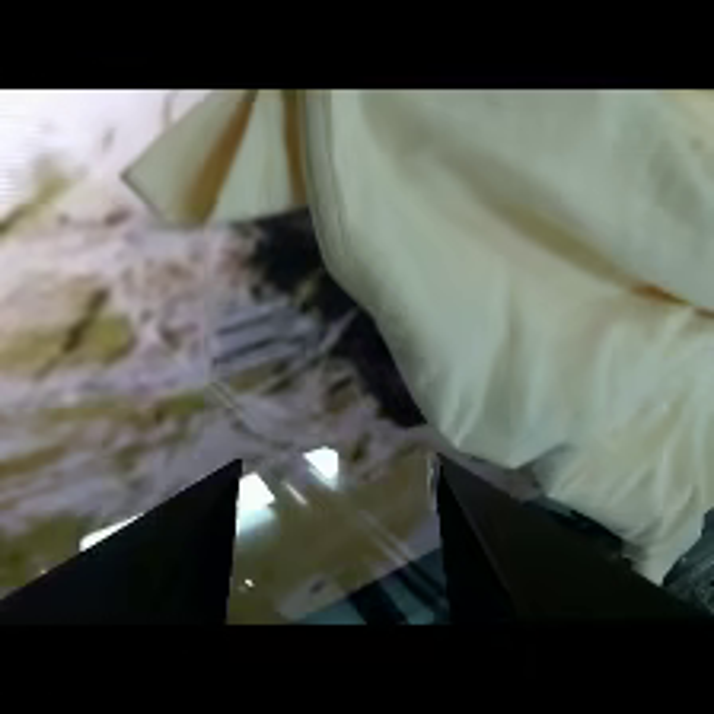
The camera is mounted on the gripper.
Tell me whether the spot at (71, 215) is closer to the camera than the spot at (368, 498).
=> yes
Tell me whether the spot at (400, 559) is closer to the camera than the spot at (160, 173).
=> no
Tell me whether the spot at (409, 521) is closer to the camera than the spot at (113, 148).
=> no
Where along the depth axis is the spot at (43, 380), counting from the camera in m?
=> 0.277 m
